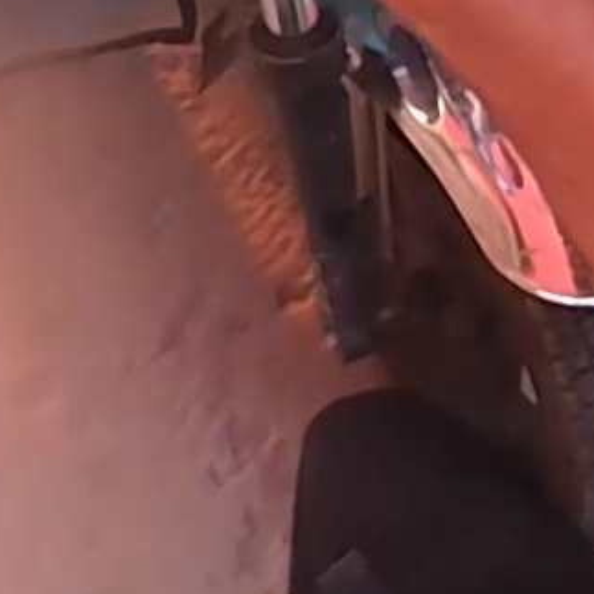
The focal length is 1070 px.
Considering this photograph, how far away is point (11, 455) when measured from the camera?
0.997 m

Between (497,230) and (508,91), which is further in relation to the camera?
(497,230)

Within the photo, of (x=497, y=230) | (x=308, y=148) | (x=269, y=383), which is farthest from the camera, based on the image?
(x=269, y=383)

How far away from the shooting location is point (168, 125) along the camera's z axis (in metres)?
1.082

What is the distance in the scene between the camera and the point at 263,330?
3.390ft

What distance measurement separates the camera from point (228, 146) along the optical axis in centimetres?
114.3

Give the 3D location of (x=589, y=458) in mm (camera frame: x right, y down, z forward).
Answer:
(178, 99, 654)

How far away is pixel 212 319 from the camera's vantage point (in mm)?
1036

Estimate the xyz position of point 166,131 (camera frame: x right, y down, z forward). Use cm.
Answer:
(-13.1, -16.6, 108.1)

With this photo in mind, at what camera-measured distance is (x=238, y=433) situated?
3.231ft

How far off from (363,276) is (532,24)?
1.327 ft

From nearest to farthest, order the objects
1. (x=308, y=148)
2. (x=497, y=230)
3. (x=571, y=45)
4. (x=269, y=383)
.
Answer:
1. (x=571, y=45)
2. (x=497, y=230)
3. (x=308, y=148)
4. (x=269, y=383)

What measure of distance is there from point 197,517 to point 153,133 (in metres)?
0.386

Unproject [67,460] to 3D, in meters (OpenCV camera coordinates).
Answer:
(-0.215, 0.153, 0.994)

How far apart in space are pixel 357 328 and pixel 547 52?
438mm

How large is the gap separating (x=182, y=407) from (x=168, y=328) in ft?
0.267

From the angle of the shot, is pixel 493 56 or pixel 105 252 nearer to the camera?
pixel 493 56

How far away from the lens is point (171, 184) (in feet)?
3.512

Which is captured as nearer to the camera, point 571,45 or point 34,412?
point 571,45

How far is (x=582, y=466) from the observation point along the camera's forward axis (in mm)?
664

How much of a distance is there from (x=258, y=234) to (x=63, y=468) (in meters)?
0.297

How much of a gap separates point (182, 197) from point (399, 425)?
42.0 centimetres

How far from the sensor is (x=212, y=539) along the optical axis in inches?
37.28
